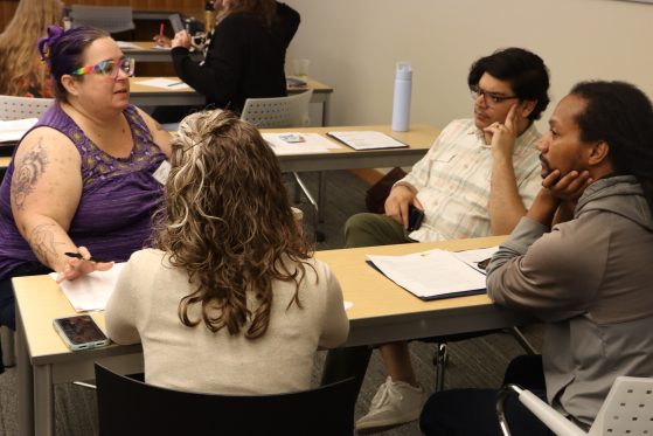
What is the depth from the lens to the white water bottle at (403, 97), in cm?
414.5
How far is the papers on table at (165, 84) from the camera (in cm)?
476.6
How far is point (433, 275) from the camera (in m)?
2.314
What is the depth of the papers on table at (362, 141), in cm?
392.0
